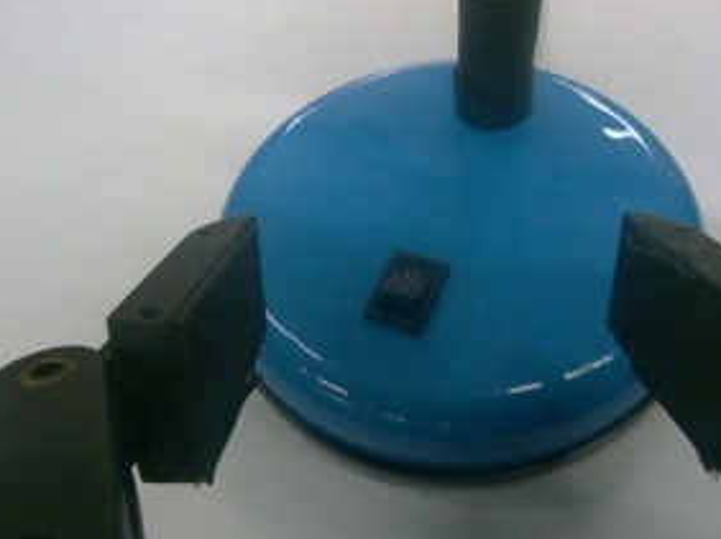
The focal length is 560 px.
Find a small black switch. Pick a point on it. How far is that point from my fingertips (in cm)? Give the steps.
Where the fingertips would meet: at (441, 290), depth ≈ 11.2 cm
Small black switch: at (412, 279), depth ≈ 14.0 cm
Forward = object depth - fingertip depth = 14.0 - 11.2 = 2.8 cm
Right of the fingertips ≈ -0.5 cm
Down from the fingertips ≈ -0.1 cm
Total distance = √(forward² + right² + down²) = √(2.8² + (-0.5)² + (-0.1)²) = 2.8 cm
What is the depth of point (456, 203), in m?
0.157
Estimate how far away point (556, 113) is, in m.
0.177
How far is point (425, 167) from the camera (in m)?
0.166
